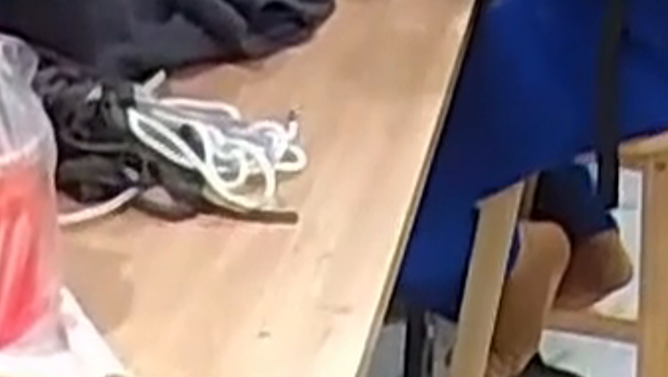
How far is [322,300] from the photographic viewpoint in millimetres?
1006

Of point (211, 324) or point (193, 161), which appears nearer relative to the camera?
point (211, 324)

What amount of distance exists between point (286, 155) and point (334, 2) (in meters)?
0.275

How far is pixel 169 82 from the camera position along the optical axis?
49.49 inches

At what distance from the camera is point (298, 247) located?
1067 mm

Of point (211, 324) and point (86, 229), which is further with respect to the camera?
point (86, 229)

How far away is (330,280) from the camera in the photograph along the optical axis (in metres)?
1.030

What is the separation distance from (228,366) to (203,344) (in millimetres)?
36

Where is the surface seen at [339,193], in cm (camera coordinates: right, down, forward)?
(0.4, 0.4, 113.8)

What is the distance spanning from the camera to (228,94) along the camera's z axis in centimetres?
125.7

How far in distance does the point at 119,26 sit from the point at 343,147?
0.729 feet

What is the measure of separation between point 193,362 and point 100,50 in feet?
1.337

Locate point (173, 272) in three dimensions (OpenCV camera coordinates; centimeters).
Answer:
(-10.8, 5.7, 103.7)

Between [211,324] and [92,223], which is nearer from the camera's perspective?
[211,324]

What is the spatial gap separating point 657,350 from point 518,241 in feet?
0.716

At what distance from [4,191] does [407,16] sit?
1.923 feet

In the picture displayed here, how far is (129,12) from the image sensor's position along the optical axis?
1.281 meters

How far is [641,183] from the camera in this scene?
157.1cm

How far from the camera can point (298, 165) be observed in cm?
115.5

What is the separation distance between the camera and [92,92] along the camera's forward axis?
3.888ft

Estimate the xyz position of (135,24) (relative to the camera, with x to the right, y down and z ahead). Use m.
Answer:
(-0.162, -0.133, 1.270)
